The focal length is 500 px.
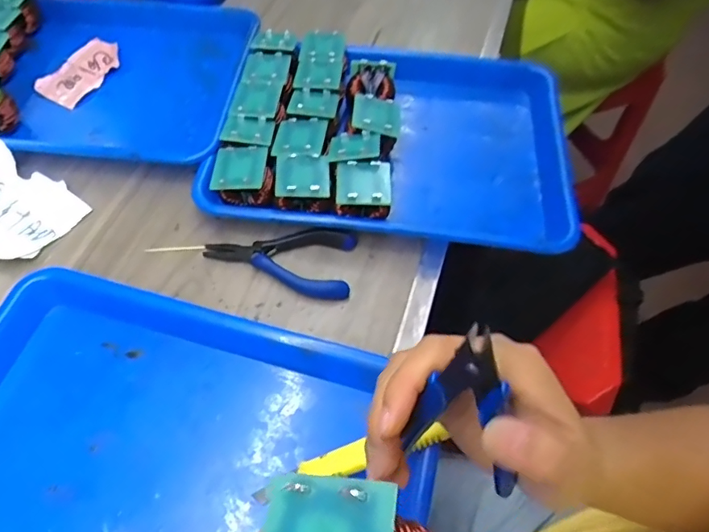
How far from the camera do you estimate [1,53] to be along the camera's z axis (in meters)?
0.52

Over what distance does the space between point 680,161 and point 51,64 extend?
792mm

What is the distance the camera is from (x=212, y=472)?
333 millimetres

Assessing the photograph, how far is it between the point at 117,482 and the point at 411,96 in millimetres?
472

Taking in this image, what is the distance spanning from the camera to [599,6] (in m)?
0.89

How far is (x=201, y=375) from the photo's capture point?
0.37 metres

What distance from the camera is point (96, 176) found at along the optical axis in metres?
0.47

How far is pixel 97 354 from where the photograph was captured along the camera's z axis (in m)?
0.37

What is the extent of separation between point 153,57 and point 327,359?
17.38 inches

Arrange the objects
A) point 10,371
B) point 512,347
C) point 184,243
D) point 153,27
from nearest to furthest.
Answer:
point 512,347
point 10,371
point 184,243
point 153,27

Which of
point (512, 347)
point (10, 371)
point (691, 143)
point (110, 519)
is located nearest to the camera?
point (512, 347)

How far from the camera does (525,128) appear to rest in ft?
1.74

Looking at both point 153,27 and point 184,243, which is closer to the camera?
point 184,243

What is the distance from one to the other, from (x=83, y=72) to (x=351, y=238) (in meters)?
0.38

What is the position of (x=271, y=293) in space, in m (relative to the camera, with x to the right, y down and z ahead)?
(-0.070, 0.022, 0.411)

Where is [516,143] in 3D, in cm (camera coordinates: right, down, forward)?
(16.3, -12.4, 52.5)

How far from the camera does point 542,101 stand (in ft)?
1.79

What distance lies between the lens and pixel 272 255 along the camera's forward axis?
42.8 centimetres

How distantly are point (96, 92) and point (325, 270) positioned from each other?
34.7 cm

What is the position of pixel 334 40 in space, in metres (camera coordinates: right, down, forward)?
(-0.022, -0.240, 0.533)

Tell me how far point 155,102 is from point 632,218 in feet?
2.24

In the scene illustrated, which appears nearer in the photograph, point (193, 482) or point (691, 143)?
point (193, 482)

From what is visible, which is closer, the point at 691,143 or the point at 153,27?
the point at 153,27
